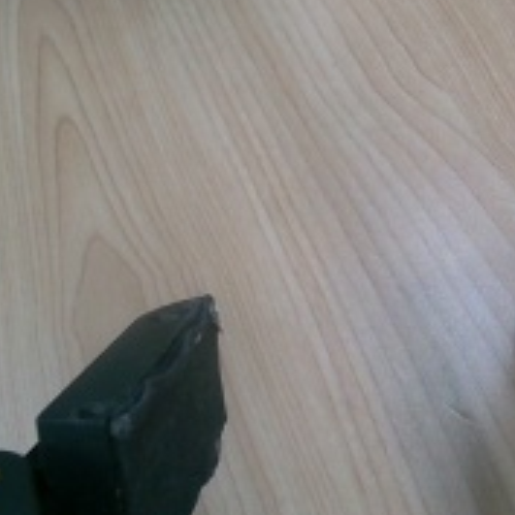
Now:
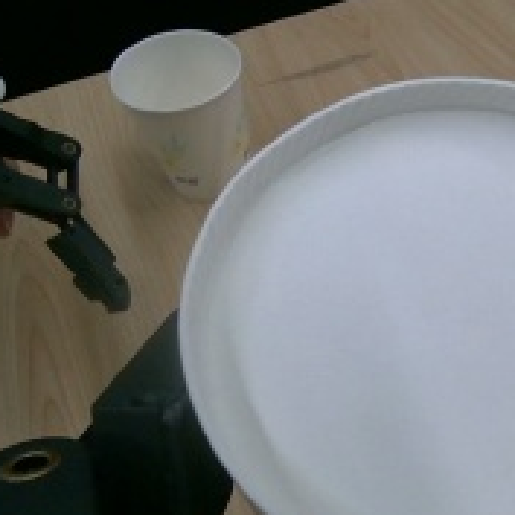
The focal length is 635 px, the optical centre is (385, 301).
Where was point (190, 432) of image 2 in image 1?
on the gripper
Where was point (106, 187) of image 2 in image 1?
out of view
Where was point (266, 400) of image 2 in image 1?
out of view
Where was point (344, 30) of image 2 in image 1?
out of view
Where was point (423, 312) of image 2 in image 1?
out of view
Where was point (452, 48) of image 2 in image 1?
out of view
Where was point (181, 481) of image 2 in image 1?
on the gripper
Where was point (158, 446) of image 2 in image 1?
on the gripper
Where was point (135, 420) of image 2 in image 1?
on the gripper
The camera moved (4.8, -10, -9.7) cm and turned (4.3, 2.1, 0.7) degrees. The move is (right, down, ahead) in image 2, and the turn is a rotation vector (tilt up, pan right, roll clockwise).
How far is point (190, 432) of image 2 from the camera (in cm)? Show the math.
Match in image 1: it moves with the camera, so can't triangulate
Estimated depth ≈ 7.1 cm
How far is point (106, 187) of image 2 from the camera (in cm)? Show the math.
Match in image 1: out of view, so can't triangulate
Estimated depth ≈ 41.0 cm
